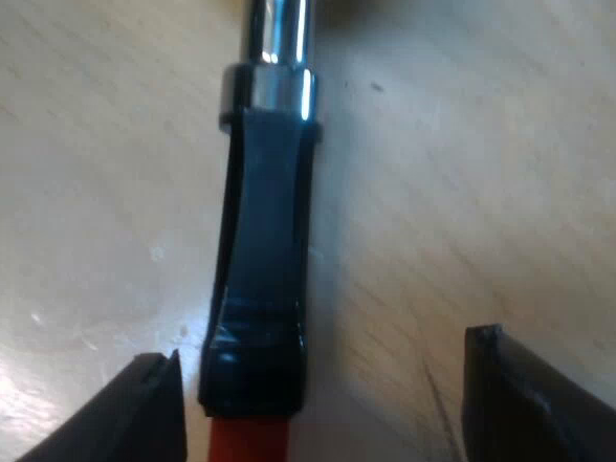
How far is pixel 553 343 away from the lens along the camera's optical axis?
18.4cm

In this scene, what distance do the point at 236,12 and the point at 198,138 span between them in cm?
4.0

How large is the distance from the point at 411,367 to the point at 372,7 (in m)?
0.107

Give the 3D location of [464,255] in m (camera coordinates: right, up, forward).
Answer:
(0.045, -0.007, 0.186)

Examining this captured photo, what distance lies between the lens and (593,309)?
0.612ft

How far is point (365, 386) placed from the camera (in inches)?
7.02

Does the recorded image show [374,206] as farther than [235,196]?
Yes

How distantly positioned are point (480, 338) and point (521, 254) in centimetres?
8.6

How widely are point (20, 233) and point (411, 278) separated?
109mm

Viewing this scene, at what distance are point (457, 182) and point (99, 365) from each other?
0.113 m

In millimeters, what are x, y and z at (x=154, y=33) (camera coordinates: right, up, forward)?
(-44, 57, 187)

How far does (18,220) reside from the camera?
17.7 cm

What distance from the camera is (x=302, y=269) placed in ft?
0.515

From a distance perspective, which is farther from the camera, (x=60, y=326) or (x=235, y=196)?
(x=60, y=326)

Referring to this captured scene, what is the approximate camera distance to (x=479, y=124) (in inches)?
7.55

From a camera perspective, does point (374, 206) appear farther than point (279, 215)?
Yes

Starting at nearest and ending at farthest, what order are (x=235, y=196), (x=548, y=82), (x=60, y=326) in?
(x=235, y=196) → (x=60, y=326) → (x=548, y=82)

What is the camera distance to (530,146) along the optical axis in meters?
0.192

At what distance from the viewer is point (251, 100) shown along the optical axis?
0.491ft

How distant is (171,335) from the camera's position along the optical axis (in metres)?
0.176

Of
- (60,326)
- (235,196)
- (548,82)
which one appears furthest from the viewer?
(548,82)

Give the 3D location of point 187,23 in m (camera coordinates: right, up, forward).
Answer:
(-0.035, 0.060, 0.188)

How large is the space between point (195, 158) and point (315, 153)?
35 millimetres
